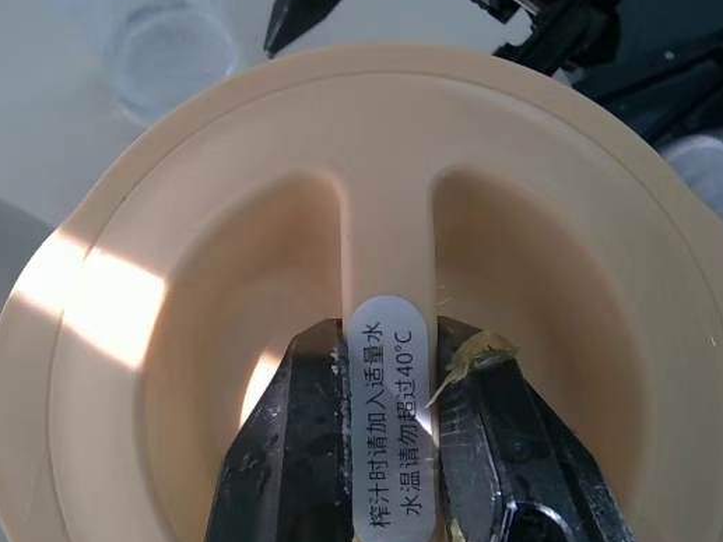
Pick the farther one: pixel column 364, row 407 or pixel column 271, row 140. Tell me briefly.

Pixel column 271, row 140, by depth.

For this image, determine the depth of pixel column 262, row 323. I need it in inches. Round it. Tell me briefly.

About 5 inches from the camera.

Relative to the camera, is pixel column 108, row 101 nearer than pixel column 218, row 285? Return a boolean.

false

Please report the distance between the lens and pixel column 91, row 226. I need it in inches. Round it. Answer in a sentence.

Its depth is about 4 inches.

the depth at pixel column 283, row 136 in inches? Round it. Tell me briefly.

Close to 4 inches.

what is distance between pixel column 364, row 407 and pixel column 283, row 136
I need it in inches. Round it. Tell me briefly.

Looks like 2 inches.

